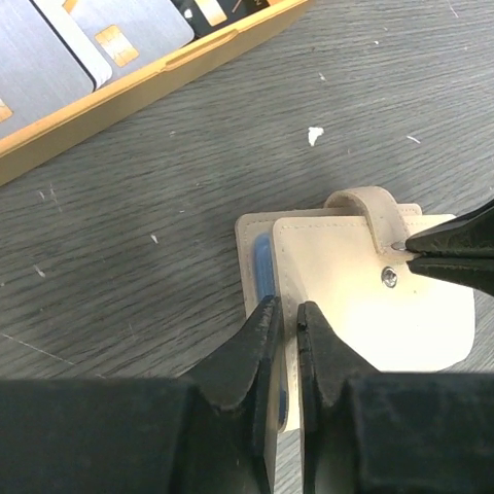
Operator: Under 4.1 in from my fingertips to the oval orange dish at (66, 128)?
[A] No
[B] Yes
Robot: [B] Yes
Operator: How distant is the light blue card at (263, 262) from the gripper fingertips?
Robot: 17 mm
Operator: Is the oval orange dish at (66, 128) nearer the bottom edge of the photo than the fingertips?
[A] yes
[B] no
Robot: [B] no
